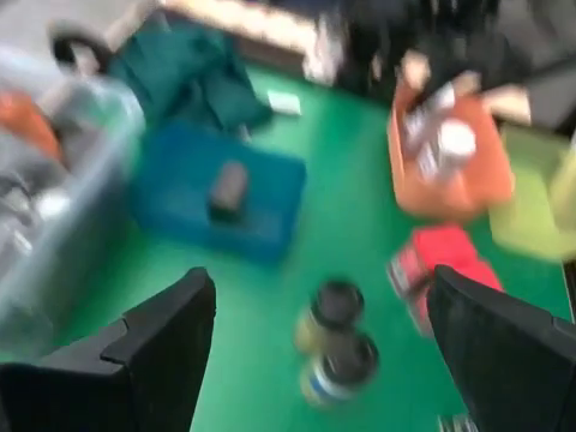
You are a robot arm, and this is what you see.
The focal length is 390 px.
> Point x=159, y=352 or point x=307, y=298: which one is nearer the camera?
point x=159, y=352
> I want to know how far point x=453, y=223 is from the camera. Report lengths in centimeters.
55.4 cm
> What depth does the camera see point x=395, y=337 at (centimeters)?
44.0 cm
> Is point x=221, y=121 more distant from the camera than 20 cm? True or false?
true
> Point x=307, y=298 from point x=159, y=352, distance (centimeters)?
38.9 cm
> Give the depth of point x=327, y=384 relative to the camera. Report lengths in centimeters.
32.4 cm
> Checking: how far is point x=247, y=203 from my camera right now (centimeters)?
50.6 cm
